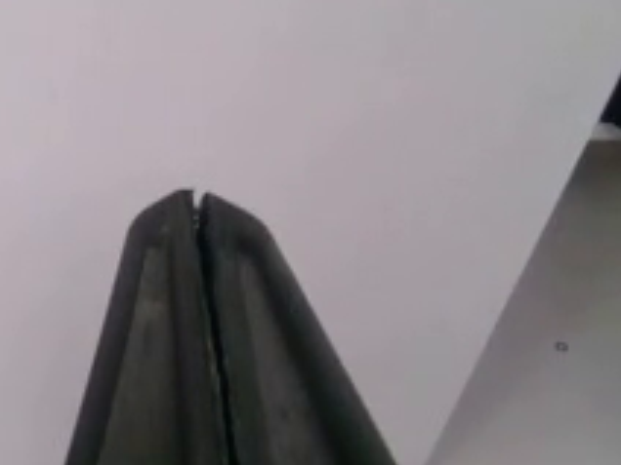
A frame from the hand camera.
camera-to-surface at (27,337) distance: 34 cm
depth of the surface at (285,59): 27 cm
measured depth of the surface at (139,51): 26 cm
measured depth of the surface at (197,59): 26 cm
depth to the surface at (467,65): 29 cm
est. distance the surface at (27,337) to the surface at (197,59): 13 cm
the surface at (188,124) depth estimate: 28 cm
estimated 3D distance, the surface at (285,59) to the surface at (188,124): 3 cm
